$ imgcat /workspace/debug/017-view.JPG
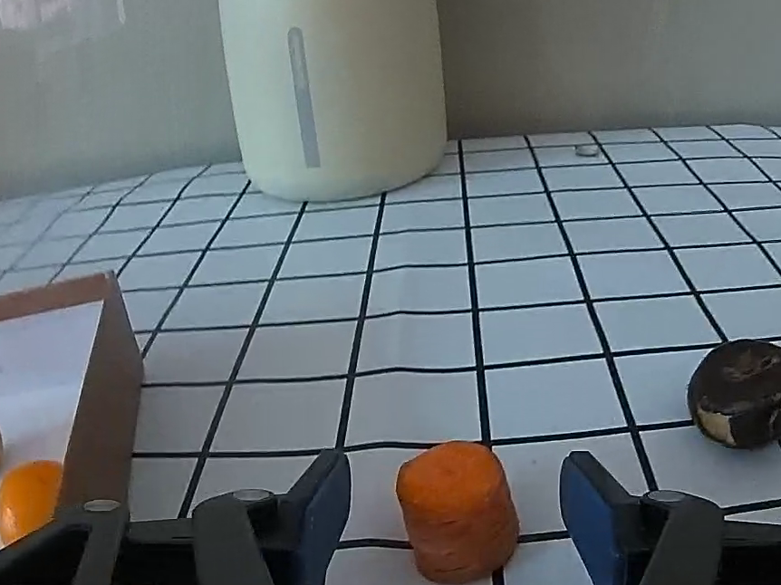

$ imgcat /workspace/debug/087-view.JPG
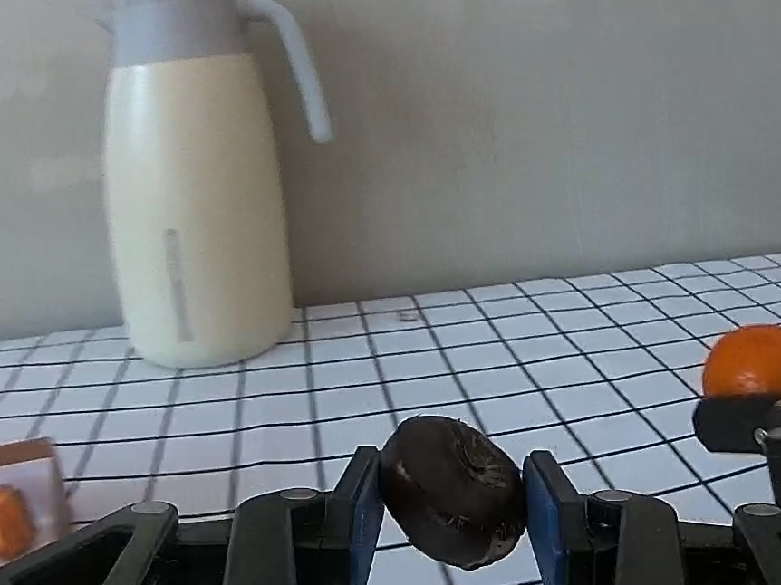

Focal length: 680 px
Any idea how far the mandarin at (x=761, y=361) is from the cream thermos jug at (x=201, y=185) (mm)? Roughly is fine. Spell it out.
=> three hundred fifty-four millimetres
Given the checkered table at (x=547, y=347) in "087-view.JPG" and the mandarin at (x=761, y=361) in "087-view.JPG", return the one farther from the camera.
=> the checkered table
